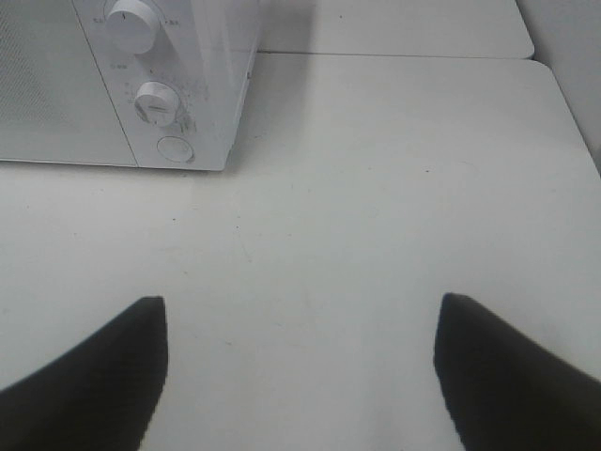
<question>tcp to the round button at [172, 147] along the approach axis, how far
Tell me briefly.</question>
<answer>The axial distance from the jaws to the round button at [172, 147] is 0.363 m.</answer>
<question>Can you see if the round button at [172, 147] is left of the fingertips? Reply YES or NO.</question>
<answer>YES</answer>
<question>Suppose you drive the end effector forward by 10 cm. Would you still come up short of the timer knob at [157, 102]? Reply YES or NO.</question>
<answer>YES</answer>
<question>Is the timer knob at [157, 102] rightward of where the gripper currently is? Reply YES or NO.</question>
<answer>NO</answer>
